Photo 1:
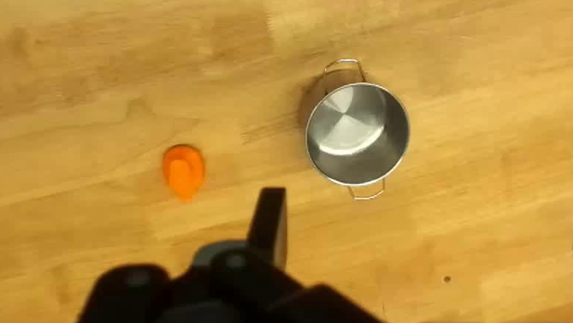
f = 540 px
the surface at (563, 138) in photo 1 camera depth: 562 millimeters.
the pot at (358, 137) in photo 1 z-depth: 536 millimeters.
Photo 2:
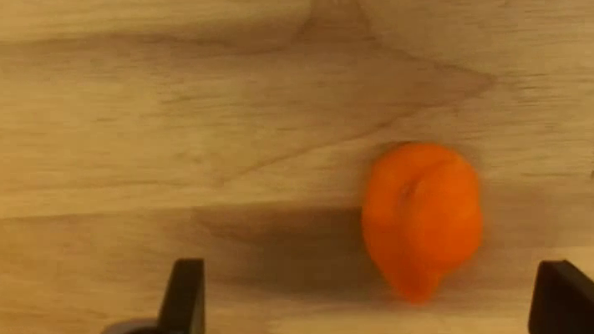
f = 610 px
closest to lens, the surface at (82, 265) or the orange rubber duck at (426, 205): The orange rubber duck at (426, 205).
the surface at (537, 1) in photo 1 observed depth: 503 millimeters.
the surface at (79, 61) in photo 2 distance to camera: 210 millimeters.
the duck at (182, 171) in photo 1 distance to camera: 503 millimeters.
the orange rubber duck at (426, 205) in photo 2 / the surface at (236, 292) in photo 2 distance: 85 millimeters.
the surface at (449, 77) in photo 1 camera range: 526 millimeters.
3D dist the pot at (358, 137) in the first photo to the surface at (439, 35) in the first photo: 125 millimeters.
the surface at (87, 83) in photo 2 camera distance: 212 millimeters.
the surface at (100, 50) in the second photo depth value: 209 millimeters.
